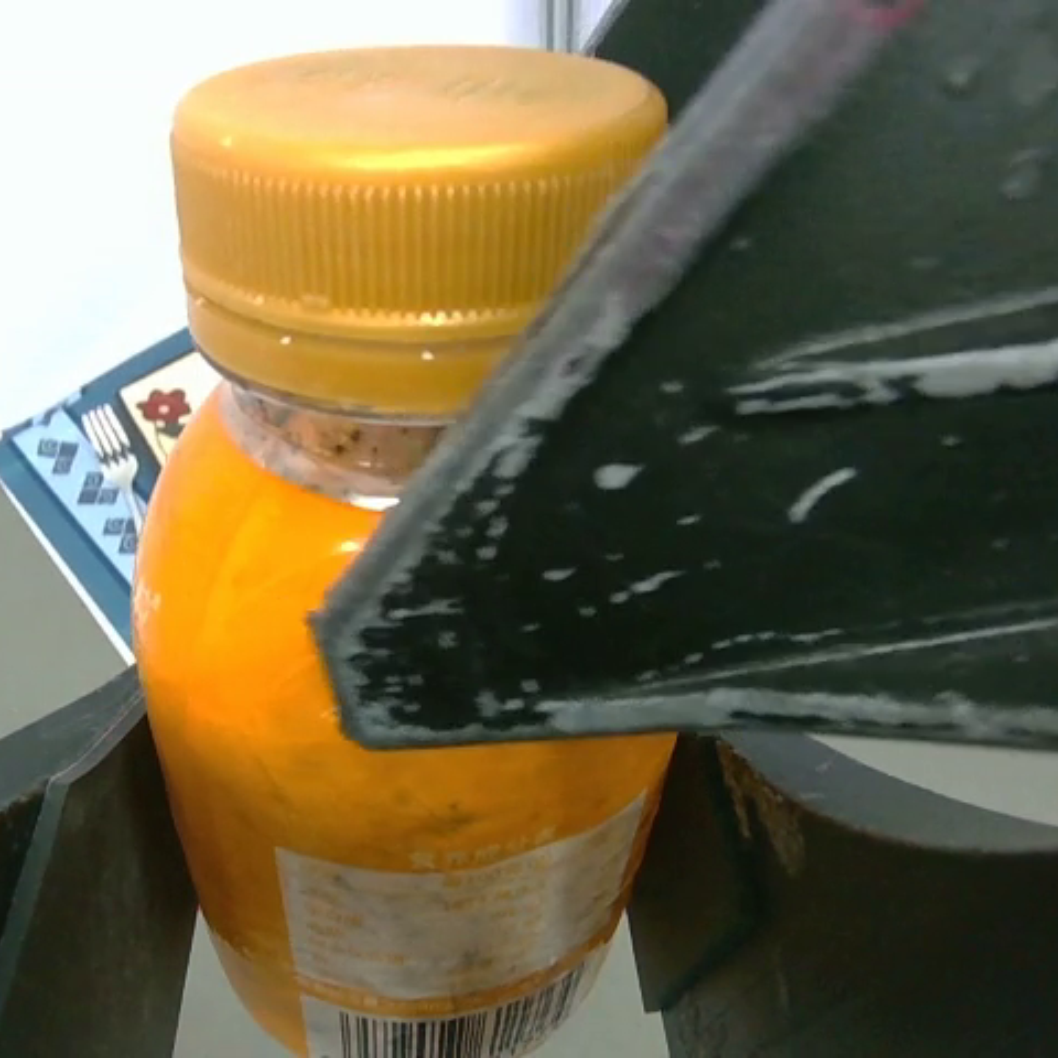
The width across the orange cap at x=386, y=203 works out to 3 cm.
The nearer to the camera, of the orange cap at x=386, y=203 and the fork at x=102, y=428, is the orange cap.
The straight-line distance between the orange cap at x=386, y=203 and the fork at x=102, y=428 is 66 cm.
